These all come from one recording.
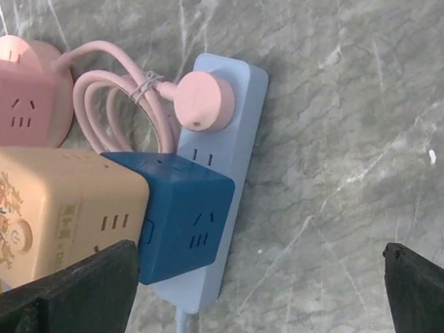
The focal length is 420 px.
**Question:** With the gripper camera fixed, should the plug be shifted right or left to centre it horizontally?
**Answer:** right

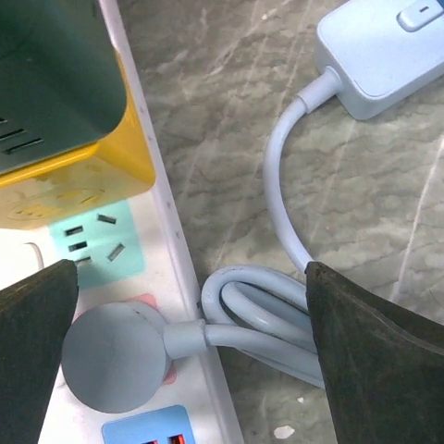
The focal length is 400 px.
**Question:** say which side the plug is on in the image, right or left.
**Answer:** right

